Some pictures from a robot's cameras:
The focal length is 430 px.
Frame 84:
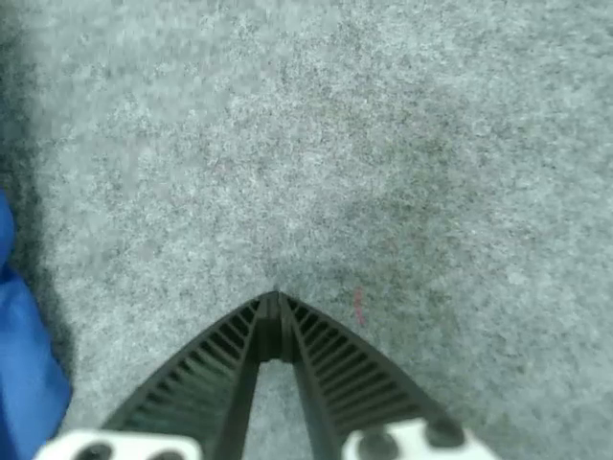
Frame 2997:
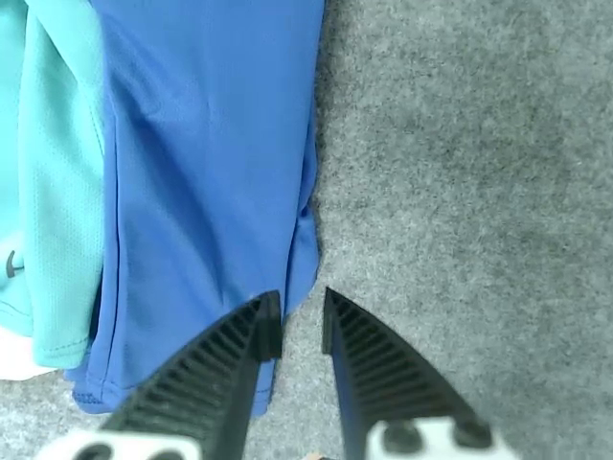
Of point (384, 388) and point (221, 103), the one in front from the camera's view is point (384, 388).
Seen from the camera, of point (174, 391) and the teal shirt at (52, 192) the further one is the teal shirt at (52, 192).
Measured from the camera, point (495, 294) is 23.9 centimetres away.
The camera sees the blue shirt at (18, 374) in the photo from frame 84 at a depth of 13.6 centimetres.
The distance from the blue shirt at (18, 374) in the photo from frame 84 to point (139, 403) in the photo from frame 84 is 7.8 centimetres.
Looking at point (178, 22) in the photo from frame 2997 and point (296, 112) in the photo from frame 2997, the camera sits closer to point (178, 22) in the photo from frame 2997.
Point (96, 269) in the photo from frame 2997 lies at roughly 18.2 centimetres from the camera.
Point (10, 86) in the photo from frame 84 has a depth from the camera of 18.1 centimetres.
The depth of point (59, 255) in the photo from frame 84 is 16.1 centimetres.
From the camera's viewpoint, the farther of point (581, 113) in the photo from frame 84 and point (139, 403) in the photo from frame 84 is point (581, 113) in the photo from frame 84.
